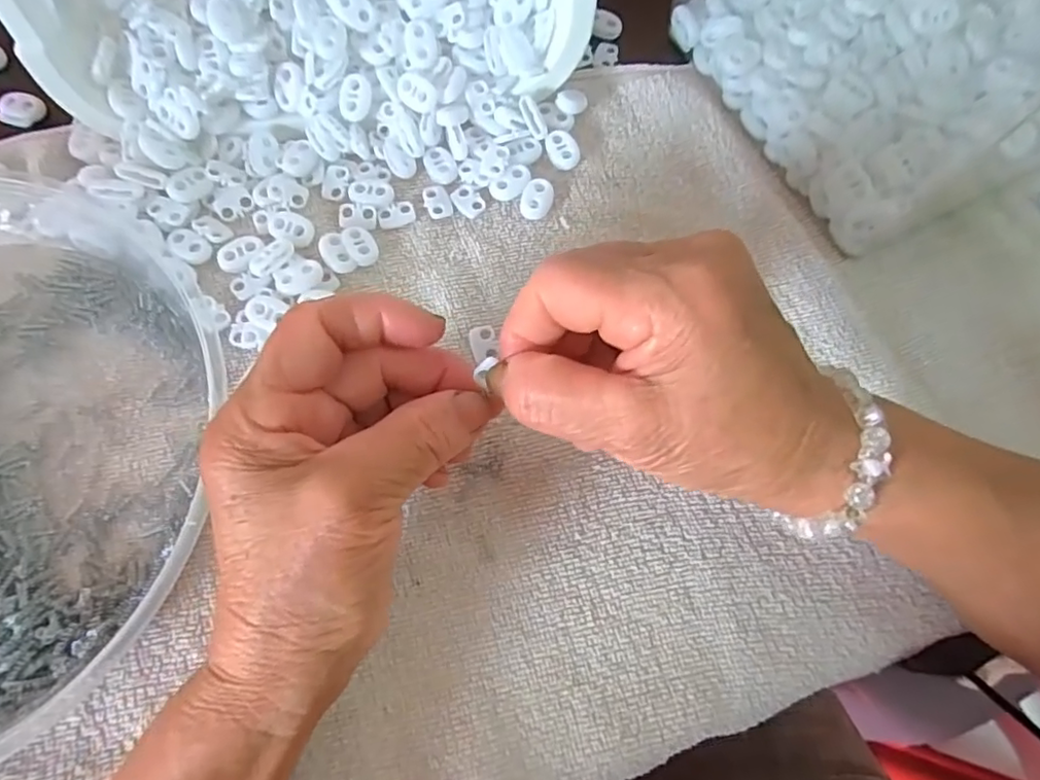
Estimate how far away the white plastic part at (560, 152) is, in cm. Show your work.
Opposite edges: (562, 130), (562, 170)
Physical size ≈ 2.1 cm
Size in pixels = 170 - 130 = 40 px
Focal length ≈ 600 px
Depth = focal length × physical size / size in pixels = 600 × 2.1 / 40 = 31.5 cm
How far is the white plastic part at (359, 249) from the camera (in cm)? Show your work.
Opposite edges: (351, 226), (371, 265)
Physical size ≈ 2.1 cm
Size in pixels = √((371 - 351)² + (265 - 226)²) = 44 px
Depth = focal length × physical size / size in pixels = 600 × 2.1 / 44 = 28.6 cm
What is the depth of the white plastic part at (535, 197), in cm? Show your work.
Opposite edges: (537, 178), (537, 220)
Physical size ≈ 2.1 cm
Size in pixels = 220 - 178 = 42 px
Depth = focal length × physical size / size in pixels = 600 × 2.1 / 42 = 30.0 cm
